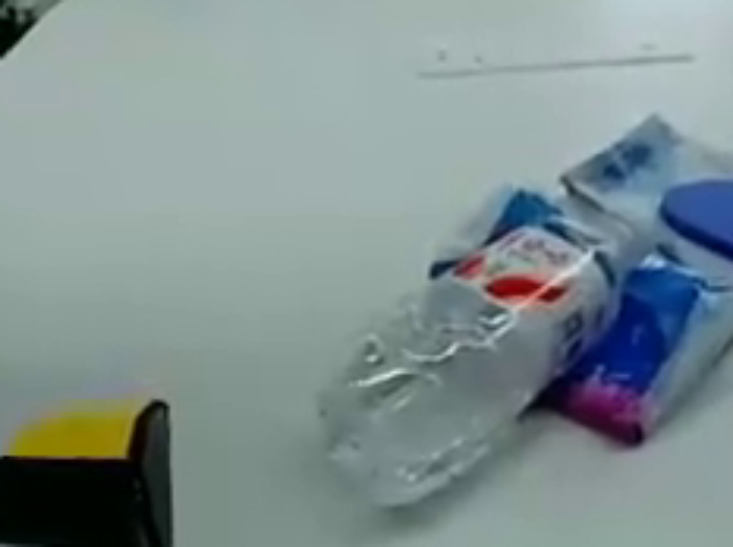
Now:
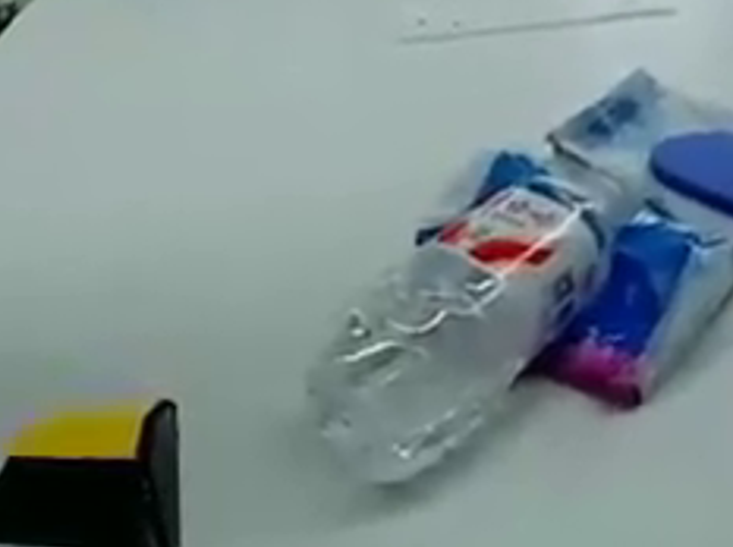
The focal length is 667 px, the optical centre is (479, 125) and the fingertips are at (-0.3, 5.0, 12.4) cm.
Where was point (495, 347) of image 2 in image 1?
[506, 379]
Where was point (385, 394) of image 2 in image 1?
[395, 419]
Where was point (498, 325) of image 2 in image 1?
[510, 358]
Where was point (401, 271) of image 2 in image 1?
[417, 302]
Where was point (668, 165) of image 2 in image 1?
[679, 211]
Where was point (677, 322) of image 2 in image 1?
[683, 363]
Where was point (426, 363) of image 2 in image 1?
[438, 390]
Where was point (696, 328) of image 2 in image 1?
[701, 370]
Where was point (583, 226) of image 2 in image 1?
[595, 267]
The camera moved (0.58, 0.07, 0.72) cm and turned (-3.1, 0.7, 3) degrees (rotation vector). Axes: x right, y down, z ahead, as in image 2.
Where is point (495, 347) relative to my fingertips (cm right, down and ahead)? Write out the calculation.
Same point in image 1: (506, 379)
Lens distortion: too large to triangulate
Estimated depth ≈ 21.9 cm
Right of the camera ≈ 0.5 cm
Down from the camera ≈ 7.6 cm
From the fingertips = (right, down, depth) - fingertips = (0.5, 7.6, 21.9) - (-0.3, 5.0, 12.4) = (0.8, 2.6, 9.5) cm
Between the fingers? no
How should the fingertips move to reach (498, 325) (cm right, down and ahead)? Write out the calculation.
Same point in image 1: (510, 358)
Lens distortion: too large to triangulate
Estimated depth ≈ 21.9 cm
Right of the camera ≈ 0.6 cm
Down from the camera ≈ 6.8 cm
From the fingertips = (right, down, depth) - fingertips = (0.6, 6.8, 21.9) - (-0.3, 5.0, 12.4) = (0.9, 1.8, 9.5) cm
Between the fingers? no
